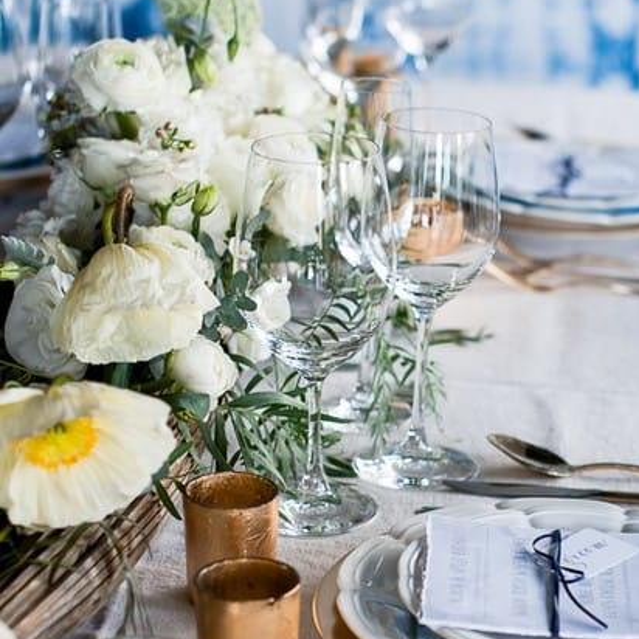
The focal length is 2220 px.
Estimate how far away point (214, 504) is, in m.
1.311
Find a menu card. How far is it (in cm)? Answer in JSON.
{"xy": [599, 583], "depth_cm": 129.1}
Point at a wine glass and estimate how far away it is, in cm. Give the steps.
Position in the image: (318, 284)
Edge pixels: (315, 135), (321, 532)
Apparent size = √((321 − 315)² + (532 − 135)²) = 397 px
True size ≈ 24.7 cm
Distance from the camera = focal length × true size ÷ apparent size = 2220 × 24.7 ÷ 397 = 138.1 cm
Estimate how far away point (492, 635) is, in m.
1.246
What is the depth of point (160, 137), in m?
1.468
